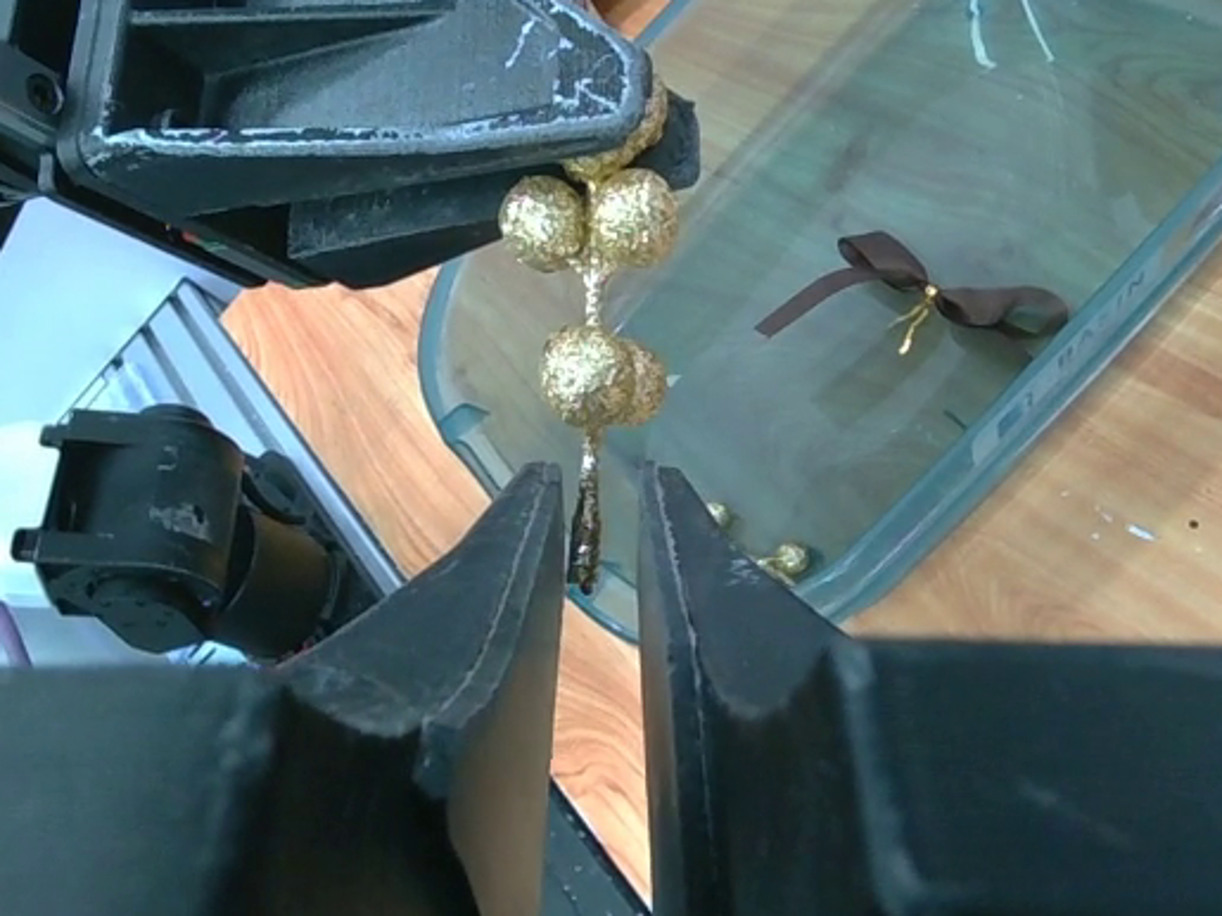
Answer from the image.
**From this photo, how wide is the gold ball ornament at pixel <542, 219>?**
0.5 inches.

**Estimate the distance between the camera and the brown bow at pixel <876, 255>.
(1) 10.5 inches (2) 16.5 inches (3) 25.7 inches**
(2)

